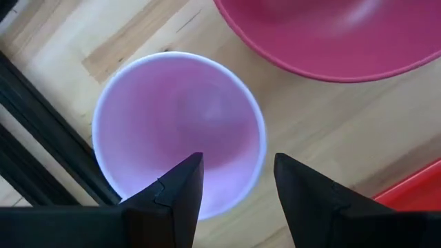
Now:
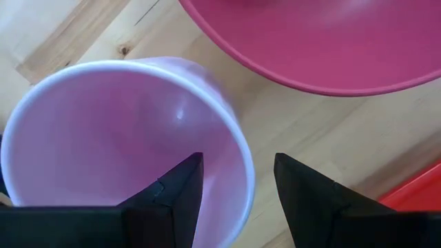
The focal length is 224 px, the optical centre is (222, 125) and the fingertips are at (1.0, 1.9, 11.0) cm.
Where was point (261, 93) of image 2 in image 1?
[278, 90]
